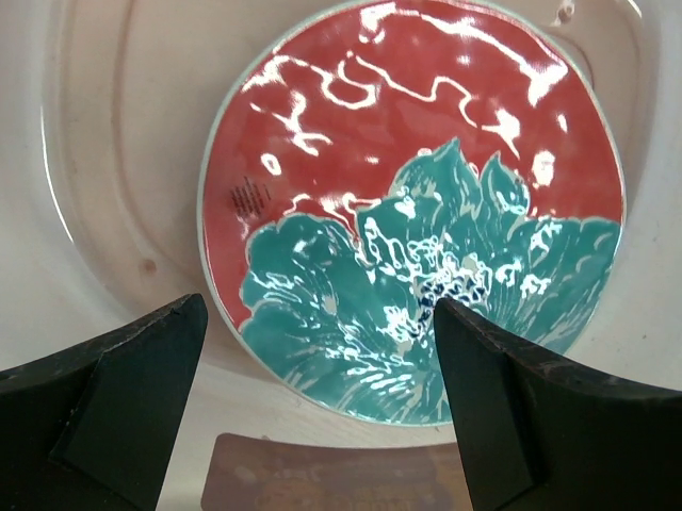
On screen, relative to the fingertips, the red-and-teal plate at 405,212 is higher.
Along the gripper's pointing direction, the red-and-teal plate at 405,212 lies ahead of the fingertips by 7 centimeters.
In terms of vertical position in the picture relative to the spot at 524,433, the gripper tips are further up.
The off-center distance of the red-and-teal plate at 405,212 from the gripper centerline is 4 centimeters right.
